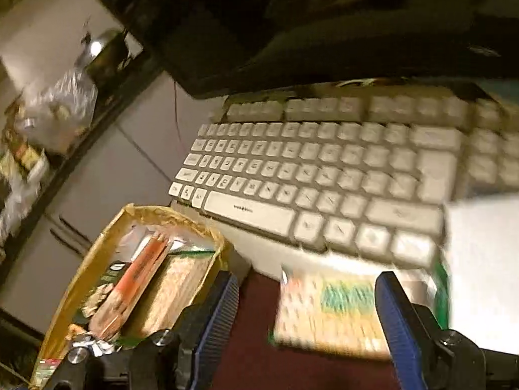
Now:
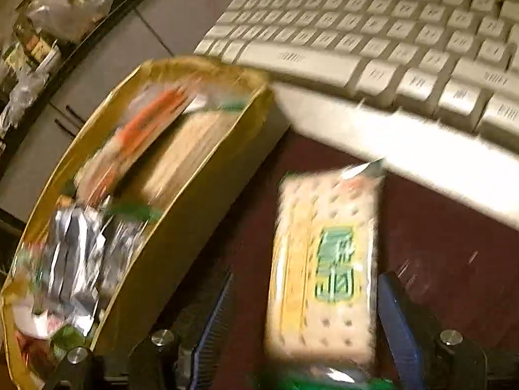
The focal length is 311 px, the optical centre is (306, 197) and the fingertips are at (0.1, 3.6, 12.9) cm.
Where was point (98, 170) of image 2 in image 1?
[105, 316]
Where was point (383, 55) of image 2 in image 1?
[313, 202]
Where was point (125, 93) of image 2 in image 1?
[115, 232]
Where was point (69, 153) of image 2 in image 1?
[74, 284]
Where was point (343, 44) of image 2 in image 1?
[283, 194]
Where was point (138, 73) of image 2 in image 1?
[124, 214]
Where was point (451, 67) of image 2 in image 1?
[367, 208]
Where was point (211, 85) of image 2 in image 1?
[185, 230]
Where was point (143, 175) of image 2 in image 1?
[141, 316]
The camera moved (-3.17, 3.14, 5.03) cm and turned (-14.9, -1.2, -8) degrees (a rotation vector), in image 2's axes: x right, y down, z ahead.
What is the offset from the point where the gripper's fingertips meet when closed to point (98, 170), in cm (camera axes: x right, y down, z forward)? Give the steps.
Same point in image 1: (105, 316)
Lens distortion: too large to triangulate
Depth ≈ 15.0 cm
Right of the camera ≈ -12.0 cm
Down from the camera ≈ -1.6 cm
From the fingertips = (right, down, depth) − fingertips = (-12.0, -1.6, 15.0) − (0.1, 3.6, 12.9) = (-12.1, -5.2, 2.1) cm
Between the fingers? no
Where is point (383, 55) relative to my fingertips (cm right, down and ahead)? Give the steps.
Same point in image 1: (313, 202)
Lens distortion: too large to triangulate
Depth ≈ 16.1 cm
Right of the camera ≈ 4.4 cm
Down from the camera ≈ -8.1 cm
From the fingertips = (right, down, depth) − fingertips = (4.4, -8.1, 16.1) − (0.1, 3.6, 12.9) = (4.3, -11.7, 3.2) cm
Between the fingers? no
